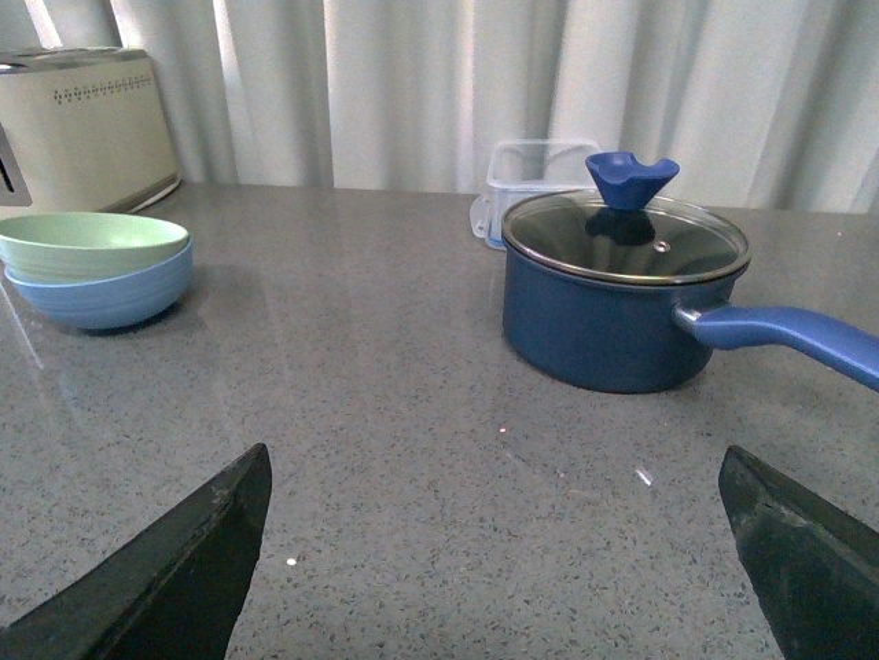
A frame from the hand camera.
The gripper tips — how far from the blue bowl located at x=129, y=299? Round it. Reply in plain English.
Answer:
The blue bowl located at x=129, y=299 lies roughly 16 in from the fingertips.
To get my fingers lined up with the green bowl located at x=41, y=253, which way and how far do I move sideways? Round it. Reply in plain English.
Answer:
The lateral move that lines the hand up with the green bowl located at x=41, y=253 is 12 in to the left.
How much reach is still needed along the approach axis to get level with the green bowl located at x=41, y=253? Round it. Reply in plain English.
Answer:
The gripper's remaining advance to be level with the green bowl located at x=41, y=253 is 11 in.
